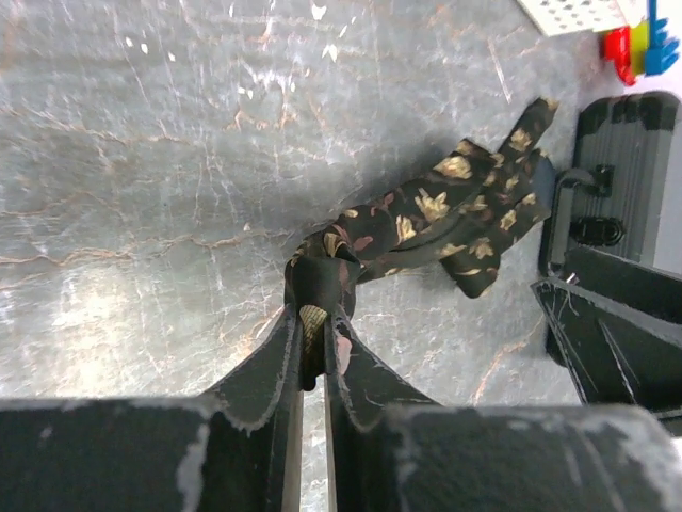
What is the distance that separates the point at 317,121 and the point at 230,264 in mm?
107

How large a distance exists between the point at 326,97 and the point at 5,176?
0.19 metres

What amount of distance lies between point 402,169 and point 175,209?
7.34 inches

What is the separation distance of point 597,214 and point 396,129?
1.115 ft

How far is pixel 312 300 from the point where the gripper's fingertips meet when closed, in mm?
12

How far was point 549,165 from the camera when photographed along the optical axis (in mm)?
514

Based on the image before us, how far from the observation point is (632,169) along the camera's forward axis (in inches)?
21.16

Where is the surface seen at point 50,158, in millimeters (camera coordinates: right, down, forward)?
(-125, -42, 190)

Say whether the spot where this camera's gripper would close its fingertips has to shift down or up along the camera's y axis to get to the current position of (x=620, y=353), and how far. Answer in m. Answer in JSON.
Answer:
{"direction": "down", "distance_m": 0.032}

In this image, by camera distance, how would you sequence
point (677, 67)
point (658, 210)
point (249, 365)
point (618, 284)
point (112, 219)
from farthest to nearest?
point (677, 67)
point (658, 210)
point (618, 284)
point (112, 219)
point (249, 365)

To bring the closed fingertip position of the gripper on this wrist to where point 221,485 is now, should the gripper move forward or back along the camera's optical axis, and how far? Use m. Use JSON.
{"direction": "back", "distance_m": 0.113}

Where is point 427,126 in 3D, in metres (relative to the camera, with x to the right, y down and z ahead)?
(0.069, -0.104, 0.373)

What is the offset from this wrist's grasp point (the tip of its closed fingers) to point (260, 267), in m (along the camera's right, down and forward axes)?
(-0.039, -0.012, 0.124)

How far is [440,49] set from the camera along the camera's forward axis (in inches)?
14.76

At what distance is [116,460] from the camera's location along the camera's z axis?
0.100 ft

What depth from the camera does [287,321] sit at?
12.5 cm

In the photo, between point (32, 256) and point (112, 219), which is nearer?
point (32, 256)

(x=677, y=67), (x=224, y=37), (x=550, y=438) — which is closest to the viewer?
(x=550, y=438)

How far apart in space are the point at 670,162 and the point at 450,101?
1.058 feet

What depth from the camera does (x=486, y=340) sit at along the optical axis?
48.0cm

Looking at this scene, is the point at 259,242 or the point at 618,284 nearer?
the point at 259,242

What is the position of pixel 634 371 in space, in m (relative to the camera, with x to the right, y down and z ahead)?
(0.150, 0.059, 0.242)

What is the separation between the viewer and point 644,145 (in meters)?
0.53

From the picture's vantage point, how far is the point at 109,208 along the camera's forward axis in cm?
21.0

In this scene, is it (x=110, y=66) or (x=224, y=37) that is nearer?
(x=110, y=66)

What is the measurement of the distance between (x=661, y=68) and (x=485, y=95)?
337 mm

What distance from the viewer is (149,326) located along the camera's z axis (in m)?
0.23
